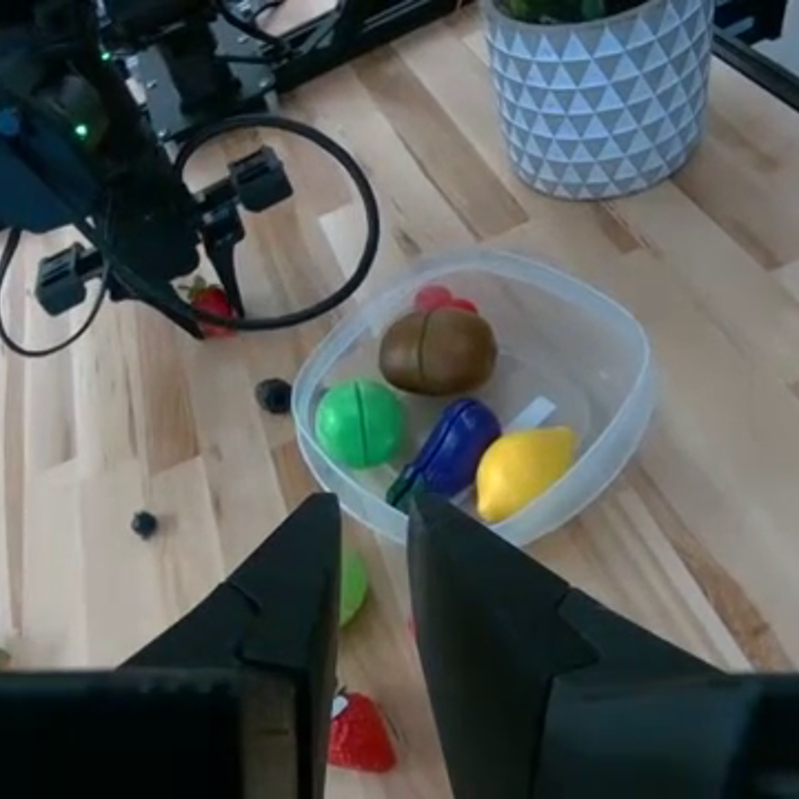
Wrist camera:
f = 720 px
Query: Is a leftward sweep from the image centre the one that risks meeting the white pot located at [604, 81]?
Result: no
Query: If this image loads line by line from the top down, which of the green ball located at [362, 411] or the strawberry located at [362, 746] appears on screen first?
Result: the green ball
